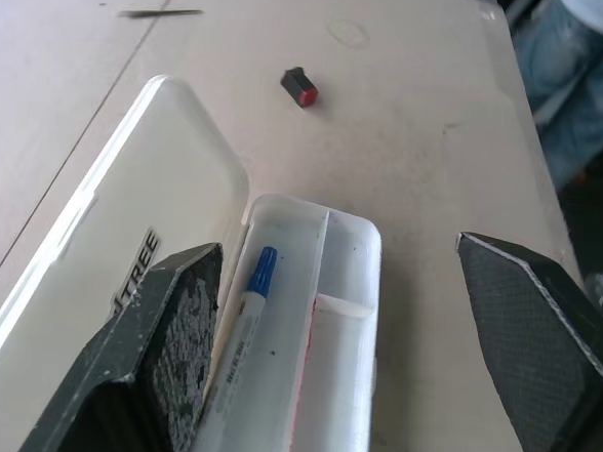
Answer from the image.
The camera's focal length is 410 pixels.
farther target (the spot at pixel 208,403, the spot at pixel 149,151): The spot at pixel 208,403
the spot at pixel 139,170 depth estimate: 0.147 m
point-to-point distance the spot at pixel 299,138–the spot at pixel 403,323: 0.151 m
the spot at pixel 76,248 distance from lens: 0.119 m
the spot at pixel 76,248 / the spot at pixel 6,416 distance: 0.046 m
the spot at pixel 403,323 distance from viewpoint: 0.246 m
estimated depth of the spot at pixel 299,138: 0.302 m
the spot at pixel 139,170 distance from the spot at pixel 208,403: 0.114 m
